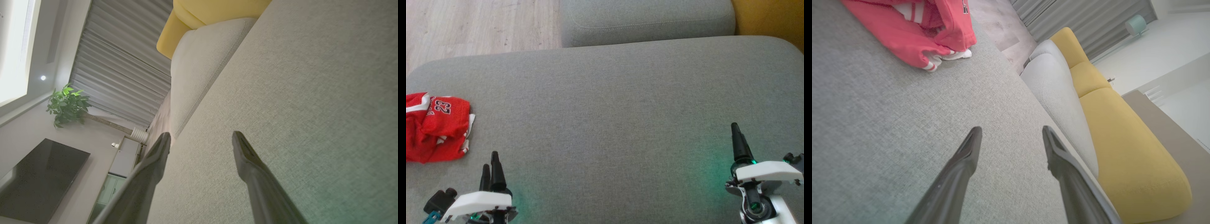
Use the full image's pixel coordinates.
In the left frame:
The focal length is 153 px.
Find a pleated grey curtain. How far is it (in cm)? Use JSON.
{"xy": [124, 68], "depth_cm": 342.2}
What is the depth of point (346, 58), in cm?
13.1
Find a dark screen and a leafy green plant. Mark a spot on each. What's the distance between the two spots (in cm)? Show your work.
Dark screen: at (38, 177), depth ≈ 192.5 cm
Leafy green plant: at (67, 104), depth ≈ 298.1 cm
Difference across the image ≈ 121.2 cm
Depth difference = 298.1 - 192.5 = 105.6 cm
Total distance = √(difference across the image² + depth difference²) = √(121.2² + 105.6²) = 160.8 cm
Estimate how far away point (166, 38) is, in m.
2.468
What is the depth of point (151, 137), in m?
3.149
